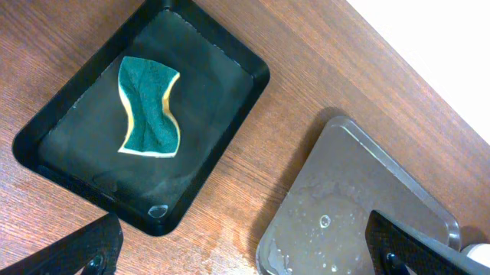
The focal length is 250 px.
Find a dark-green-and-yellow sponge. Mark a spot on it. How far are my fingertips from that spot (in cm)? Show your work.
Where the fingertips would meet: at (243, 226), depth ≈ 9.5 cm
Dark-green-and-yellow sponge: at (148, 79), depth ≈ 30.4 cm
Forward = object depth − fingertip depth = 30.4 − 9.5 = 20.9 cm
Right of the fingertips ≈ -11.8 cm
Down from the fingertips ≈ -10.6 cm
Straight-line distance = √(forward² + right² + down²) = √(20.9² + (-11.8)² + (-10.6)²) = 26.2 cm
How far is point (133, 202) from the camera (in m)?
0.31
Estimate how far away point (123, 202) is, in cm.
30.4
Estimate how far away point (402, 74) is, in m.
0.53
